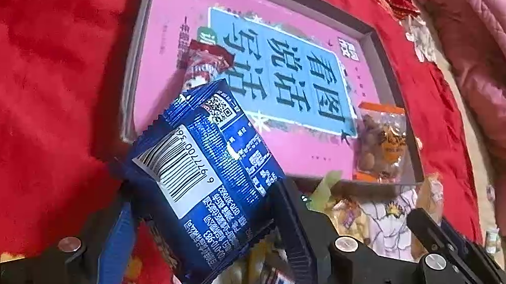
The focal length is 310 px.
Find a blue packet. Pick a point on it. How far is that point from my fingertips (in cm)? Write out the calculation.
Where the fingertips would meet: at (211, 185), depth ≈ 13.1 cm
Blue packet: at (199, 171), depth ≈ 10.0 cm
Ahead = object depth − fingertip depth = 10.0 − 13.1 = -3.1 cm
Right of the fingertips ≈ -0.4 cm
Down from the fingertips ≈ -1.3 cm
Distance = √(ahead² + right² + down²) = √((-3.1)² + (-0.4)² + (-1.3)²) = 3.4 cm
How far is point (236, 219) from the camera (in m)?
0.101
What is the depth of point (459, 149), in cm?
40.4
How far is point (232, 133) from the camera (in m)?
0.110
